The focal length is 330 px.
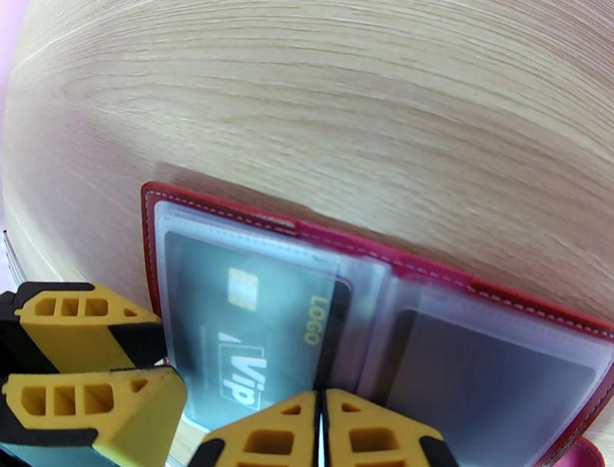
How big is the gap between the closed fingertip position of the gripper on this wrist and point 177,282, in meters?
0.059

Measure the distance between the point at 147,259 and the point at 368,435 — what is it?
3.83 inches

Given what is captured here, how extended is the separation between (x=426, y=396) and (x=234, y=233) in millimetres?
65

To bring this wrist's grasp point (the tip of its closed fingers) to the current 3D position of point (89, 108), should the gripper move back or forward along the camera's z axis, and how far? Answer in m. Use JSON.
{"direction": "forward", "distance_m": 0.025}

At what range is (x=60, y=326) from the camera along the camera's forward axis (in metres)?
0.081

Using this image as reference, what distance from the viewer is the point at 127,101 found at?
0.100 meters

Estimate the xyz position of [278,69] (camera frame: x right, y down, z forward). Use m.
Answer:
(-0.010, -0.043, 0.073)

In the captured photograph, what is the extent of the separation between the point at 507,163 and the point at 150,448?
121 mm

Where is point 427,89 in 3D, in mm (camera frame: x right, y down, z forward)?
(23, -32, 60)

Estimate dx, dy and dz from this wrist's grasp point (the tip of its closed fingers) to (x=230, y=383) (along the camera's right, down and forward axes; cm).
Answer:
(-3.2, -0.1, 0.8)

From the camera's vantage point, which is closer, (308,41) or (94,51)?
(308,41)

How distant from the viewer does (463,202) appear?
64 mm

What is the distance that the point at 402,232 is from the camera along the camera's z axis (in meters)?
0.072

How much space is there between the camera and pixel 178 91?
0.088 meters

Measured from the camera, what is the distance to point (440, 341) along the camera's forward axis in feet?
0.221

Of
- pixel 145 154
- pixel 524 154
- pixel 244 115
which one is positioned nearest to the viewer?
pixel 524 154

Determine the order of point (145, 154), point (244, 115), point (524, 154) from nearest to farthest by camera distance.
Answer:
1. point (524, 154)
2. point (244, 115)
3. point (145, 154)

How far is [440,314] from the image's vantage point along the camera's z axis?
0.216ft

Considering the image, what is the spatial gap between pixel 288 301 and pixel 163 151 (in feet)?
0.216

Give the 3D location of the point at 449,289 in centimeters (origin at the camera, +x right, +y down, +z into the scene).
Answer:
(2.8, 1.0, 6.5)

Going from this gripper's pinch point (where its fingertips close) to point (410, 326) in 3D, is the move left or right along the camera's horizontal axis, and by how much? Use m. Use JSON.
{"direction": "right", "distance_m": 0.019}

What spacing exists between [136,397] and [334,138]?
87 mm

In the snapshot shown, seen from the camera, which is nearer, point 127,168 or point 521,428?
point 521,428

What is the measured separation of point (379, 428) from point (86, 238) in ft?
0.548

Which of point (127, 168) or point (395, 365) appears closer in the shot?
point (395, 365)

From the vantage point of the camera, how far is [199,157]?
0.091 meters

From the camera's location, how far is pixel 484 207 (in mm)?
62
